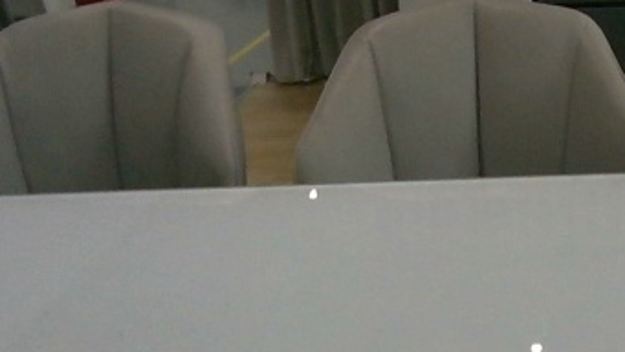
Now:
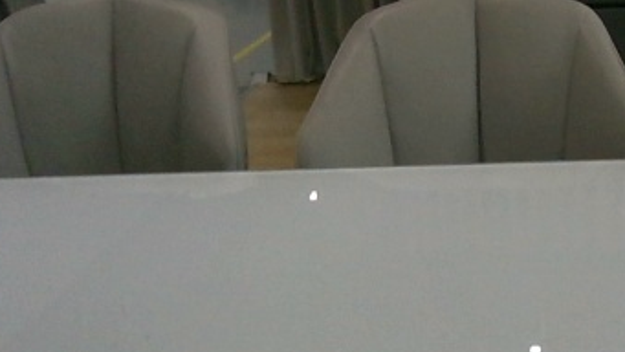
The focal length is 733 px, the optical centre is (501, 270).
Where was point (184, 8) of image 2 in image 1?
[180, 19]
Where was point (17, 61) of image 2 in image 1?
[13, 74]
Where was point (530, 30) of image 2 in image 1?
[530, 40]
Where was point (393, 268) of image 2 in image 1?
[392, 290]
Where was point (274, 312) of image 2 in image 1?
[272, 337]
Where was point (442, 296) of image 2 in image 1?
[442, 319]
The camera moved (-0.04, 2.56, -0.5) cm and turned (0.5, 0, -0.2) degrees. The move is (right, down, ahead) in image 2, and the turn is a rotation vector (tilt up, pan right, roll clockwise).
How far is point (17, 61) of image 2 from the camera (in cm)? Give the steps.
Match in image 1: (13, 74)
Lens distortion: too large to triangulate
Depth ~ 100.5 cm
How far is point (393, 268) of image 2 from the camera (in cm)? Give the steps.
Match in image 1: (392, 290)
Lens distortion: small
Corrected for the turn = (392, 290) rotated by (-0.5, 0, 0.2) degrees = (392, 296)
Shift in y = 296 - 268 = 28 px
Pixels from centre = 296 - 270 = 26 px
Depth = (focal length * move down - pixels from centre * move ahead) / shift = (733 * 2.56 - 26 * (-0.5)) / 28 = (1876.48 - (-13)) / 28 = 1889.48 / 28 = 67.5 cm
